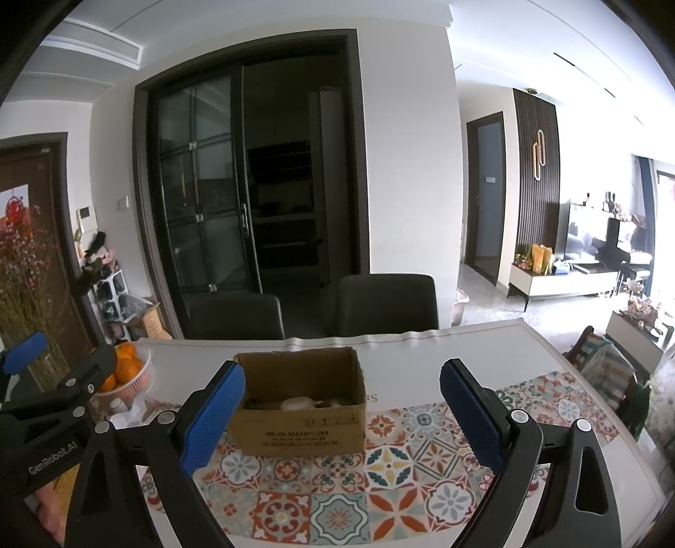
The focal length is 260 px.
Q1. Need depth of the spot at pixel 549,372 from the camera. Round it.
A1. Roughly 20 inches

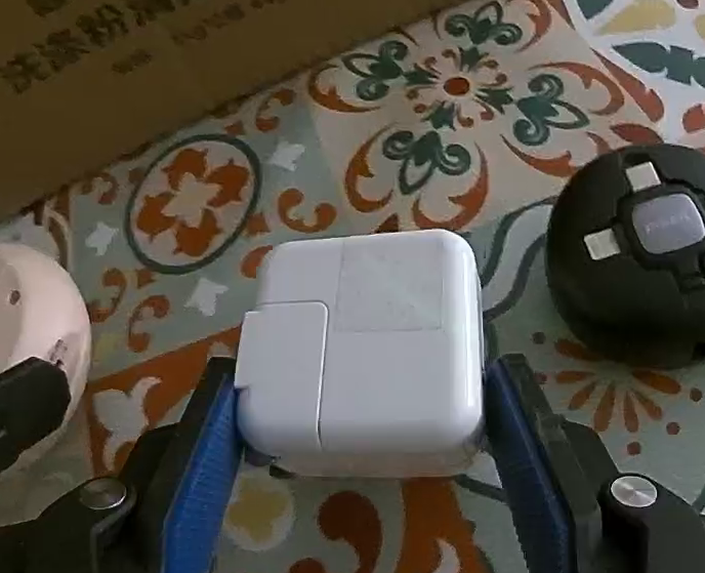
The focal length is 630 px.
Q2. Need depth of the spot at pixel 196,11 from the camera. Round it.
A2. Roughly 7 inches

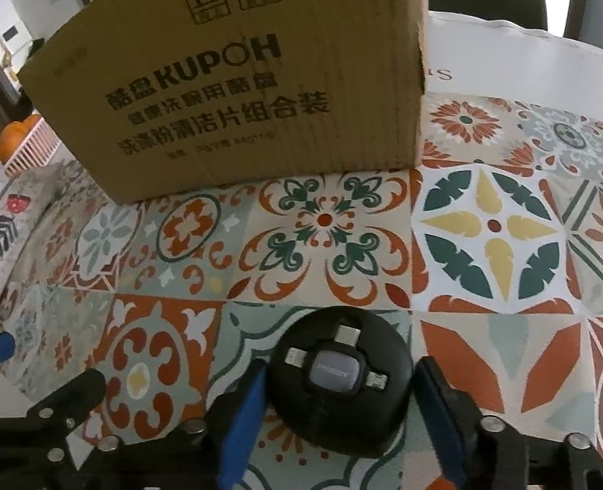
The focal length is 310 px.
Q3. Need depth of the spot at pixel 332,301 from the camera. Round it.
A3. Roughly 6 inches

